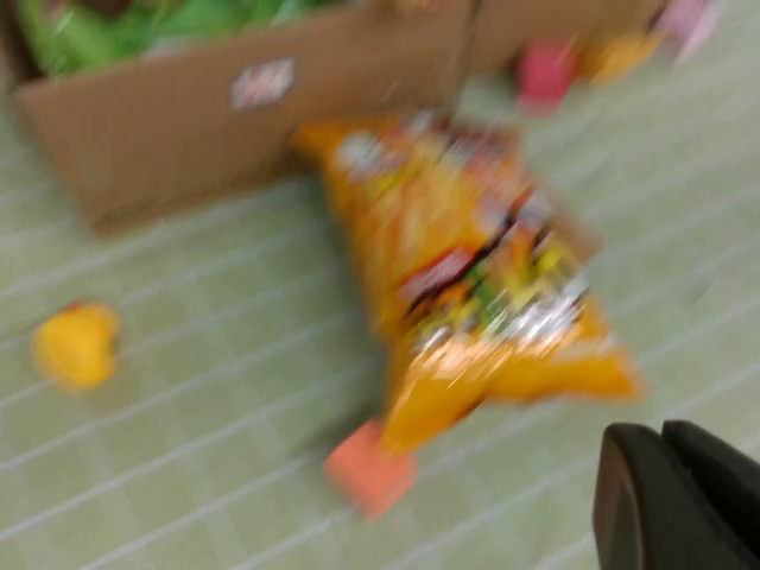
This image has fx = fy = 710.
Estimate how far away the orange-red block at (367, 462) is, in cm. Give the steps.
Actual size: about 4.5 cm
Opposite edges: (345, 439), (399, 497)
Size in the image = sqrt((399 - 345)^2 + (497 - 439)^2) = 79 px
Distance from the camera = focal length * actual size / size in the image = 710 * 4.5 / 79 = 40.4 cm
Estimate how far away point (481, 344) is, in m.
0.398
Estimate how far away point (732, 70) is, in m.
0.654
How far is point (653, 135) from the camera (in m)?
0.604
